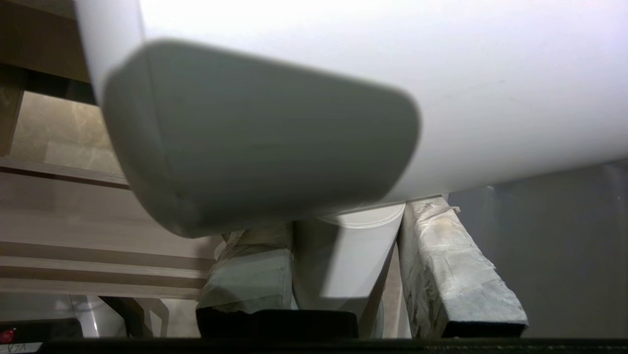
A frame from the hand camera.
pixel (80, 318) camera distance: 707 mm
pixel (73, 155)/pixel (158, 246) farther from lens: Pixel (73, 155)
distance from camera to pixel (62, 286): 585 mm
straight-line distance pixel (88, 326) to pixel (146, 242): 224 mm
